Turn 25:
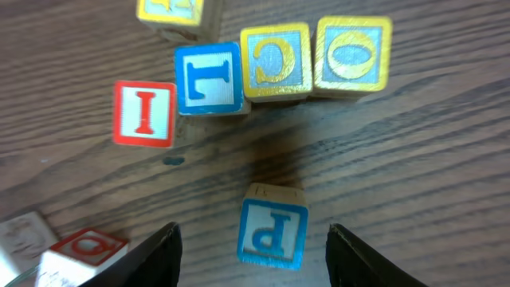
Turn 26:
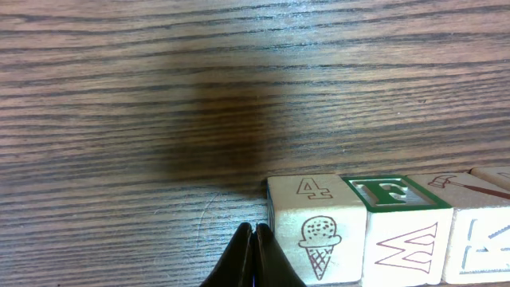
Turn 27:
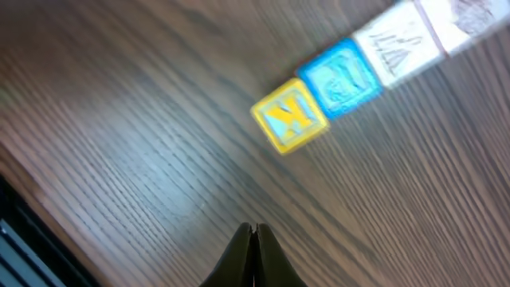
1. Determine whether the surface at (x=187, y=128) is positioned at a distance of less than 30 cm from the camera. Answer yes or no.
Yes.
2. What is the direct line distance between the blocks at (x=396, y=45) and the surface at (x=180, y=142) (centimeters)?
13.6
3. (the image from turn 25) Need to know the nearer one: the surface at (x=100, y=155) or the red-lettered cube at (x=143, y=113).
red-lettered cube at (x=143, y=113)
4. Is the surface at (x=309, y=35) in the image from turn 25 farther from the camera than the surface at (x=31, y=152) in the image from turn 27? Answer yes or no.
No.
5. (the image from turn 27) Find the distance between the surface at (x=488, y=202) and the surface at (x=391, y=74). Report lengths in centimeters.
11.4
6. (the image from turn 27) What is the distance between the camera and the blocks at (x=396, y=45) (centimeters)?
11.8
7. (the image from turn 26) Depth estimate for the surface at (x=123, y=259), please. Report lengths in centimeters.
11.8
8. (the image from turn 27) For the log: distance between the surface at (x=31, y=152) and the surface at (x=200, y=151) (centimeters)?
13.3
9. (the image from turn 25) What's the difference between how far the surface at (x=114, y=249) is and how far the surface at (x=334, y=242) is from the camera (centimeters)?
5.9
